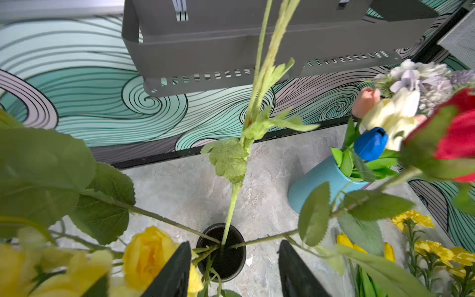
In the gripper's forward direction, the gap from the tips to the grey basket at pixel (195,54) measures 13 centimetres.
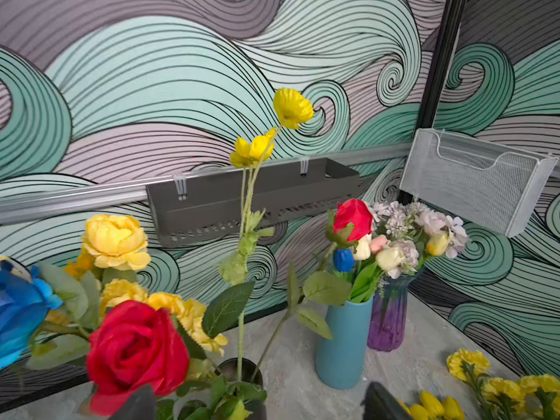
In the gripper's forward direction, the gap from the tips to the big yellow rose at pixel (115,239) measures 17 centimetres.
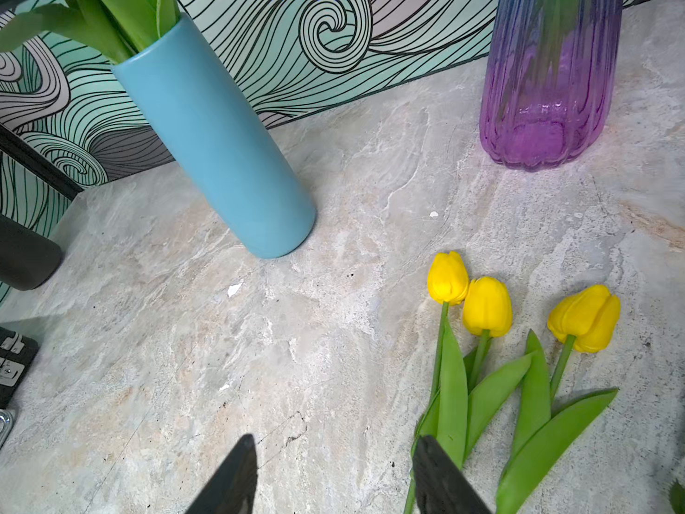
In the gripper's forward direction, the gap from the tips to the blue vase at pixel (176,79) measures 21 centimetres.
